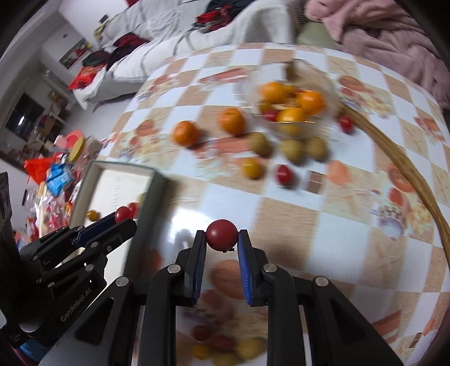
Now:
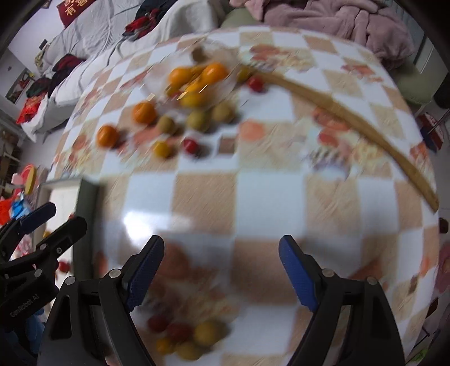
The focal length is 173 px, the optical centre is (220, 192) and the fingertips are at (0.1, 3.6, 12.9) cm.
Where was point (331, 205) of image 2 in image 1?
[383, 259]
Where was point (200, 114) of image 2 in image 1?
[296, 144]
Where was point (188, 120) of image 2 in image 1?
[282, 145]
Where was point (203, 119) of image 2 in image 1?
[298, 150]
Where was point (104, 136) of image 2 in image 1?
[184, 133]
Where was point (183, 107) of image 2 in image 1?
[279, 130]
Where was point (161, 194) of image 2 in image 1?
[241, 213]
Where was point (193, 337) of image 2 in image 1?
[236, 349]
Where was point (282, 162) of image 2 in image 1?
[357, 211]
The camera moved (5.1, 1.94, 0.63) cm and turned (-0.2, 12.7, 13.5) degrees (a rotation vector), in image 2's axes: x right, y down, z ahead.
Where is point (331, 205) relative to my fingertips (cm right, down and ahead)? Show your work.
Match in image 1: (383, 259)
Lens distortion: too large to triangulate
Depth by eye ≈ 14.3 cm
Right of the camera ≈ 10.8 cm
Down from the camera ≈ 1.3 cm
Offset = (right, down, depth) - fingertips = (10.8, 1.3, 14.3) - (0.1, 3.6, 12.9) = (10.7, -2.3, 1.4) cm
Would the fingertips close on that exact spot? no
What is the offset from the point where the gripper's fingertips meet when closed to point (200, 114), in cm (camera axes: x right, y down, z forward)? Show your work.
Match in image 1: (296, 144)
Lens distortion: too large to triangulate
Depth by eye ≈ 17.3 cm
Right of the camera ≈ -2.2 cm
Down from the camera ≈ -8.4 cm
Offset = (right, down, depth) - fingertips = (-2.2, -8.4, 17.3) - (0.1, 3.6, 12.9) = (-2.3, -12.0, 4.4) cm
Would the fingertips close on that exact spot? no
